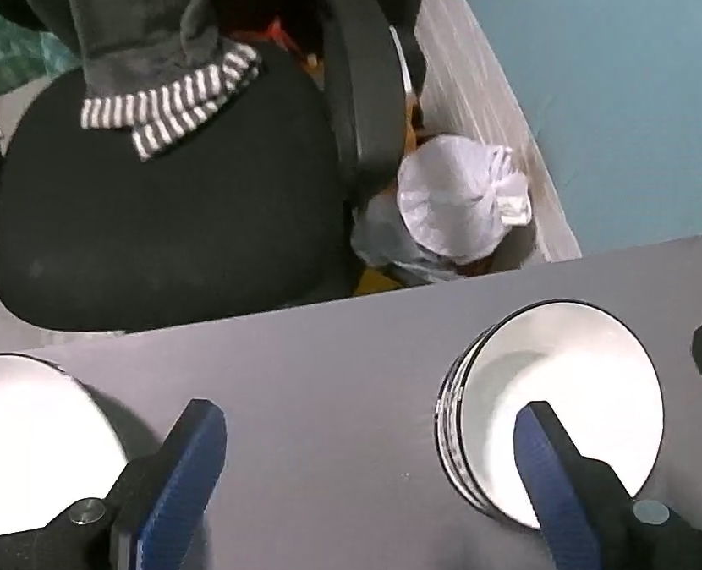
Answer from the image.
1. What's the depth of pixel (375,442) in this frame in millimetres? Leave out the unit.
305
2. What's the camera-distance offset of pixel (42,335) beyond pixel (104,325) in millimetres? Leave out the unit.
410
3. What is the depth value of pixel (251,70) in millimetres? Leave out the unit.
631
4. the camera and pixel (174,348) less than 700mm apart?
yes
